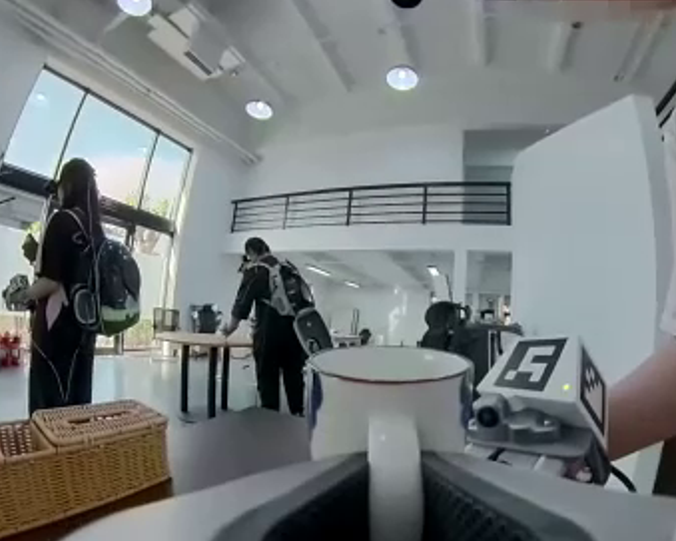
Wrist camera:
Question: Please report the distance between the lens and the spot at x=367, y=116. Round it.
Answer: 576cm.

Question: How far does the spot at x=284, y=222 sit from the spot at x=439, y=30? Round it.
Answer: 466cm.

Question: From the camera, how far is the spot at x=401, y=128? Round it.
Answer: 547cm.

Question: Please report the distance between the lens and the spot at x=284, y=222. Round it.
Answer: 647cm.

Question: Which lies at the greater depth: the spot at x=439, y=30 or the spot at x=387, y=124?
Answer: The spot at x=387, y=124.

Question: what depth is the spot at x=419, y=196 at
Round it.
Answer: 520cm.

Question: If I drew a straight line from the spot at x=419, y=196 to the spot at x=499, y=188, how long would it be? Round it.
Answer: 141cm.

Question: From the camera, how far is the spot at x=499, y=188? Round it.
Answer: 462cm.

